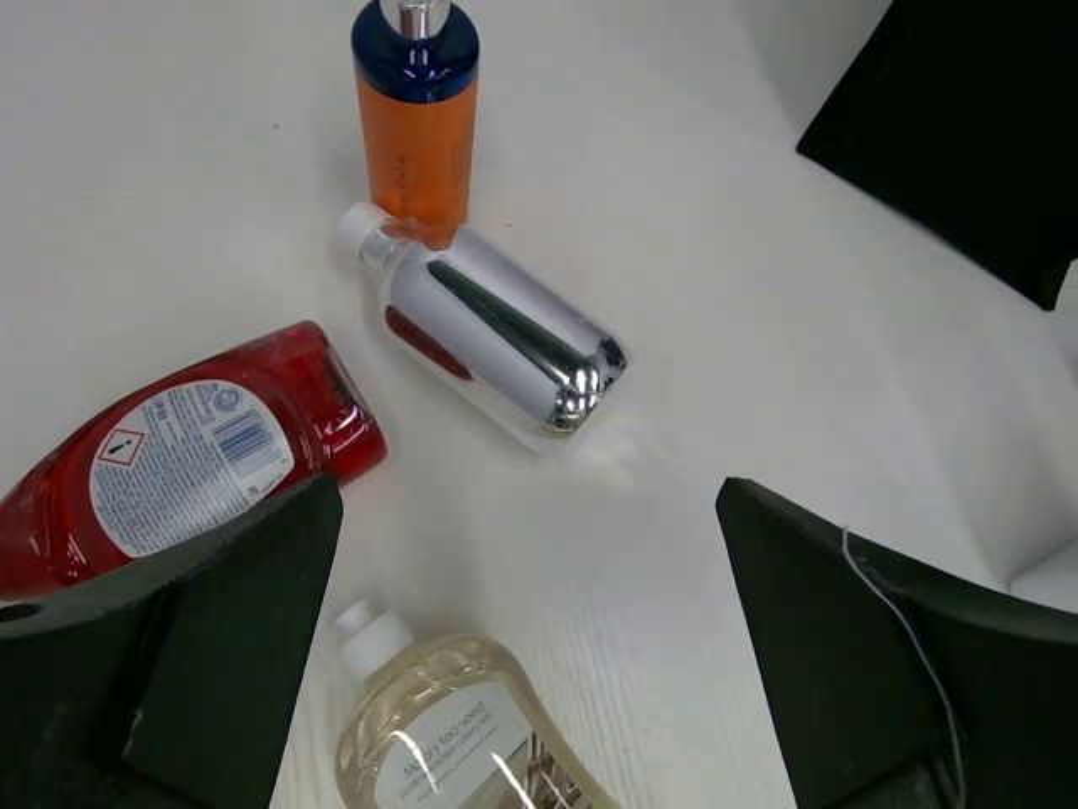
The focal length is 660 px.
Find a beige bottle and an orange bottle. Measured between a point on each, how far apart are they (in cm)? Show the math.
Beige bottle: at (450, 728), depth ≈ 27.1 cm
Orange bottle: at (413, 46), depth ≈ 27.1 cm
Difference across the image ≈ 28.4 cm
Depth difference = 27.1 - 27.1 = 0.0 cm
Straight-line distance = √(difference across the image² + depth difference²) = √(28.4² + 0.0²) = 28.4 cm
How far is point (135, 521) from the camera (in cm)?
28.6
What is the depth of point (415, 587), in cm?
33.4
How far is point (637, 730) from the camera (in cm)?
32.6
